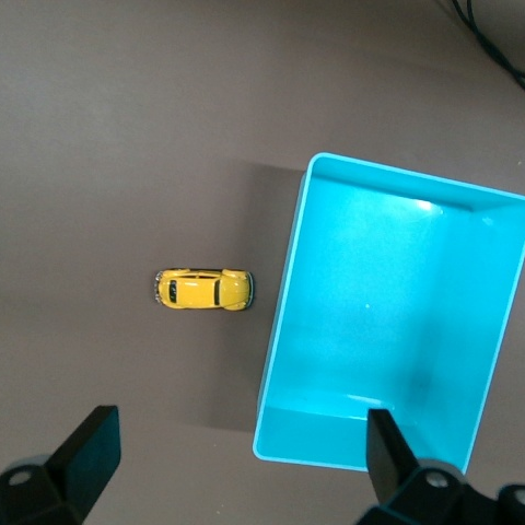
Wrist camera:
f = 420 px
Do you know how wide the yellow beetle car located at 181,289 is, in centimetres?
4.4 cm wide.
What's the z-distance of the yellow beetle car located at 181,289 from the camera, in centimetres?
I'd estimate 47.3 cm.
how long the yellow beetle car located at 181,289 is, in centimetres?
It measures roughly 11.4 cm.
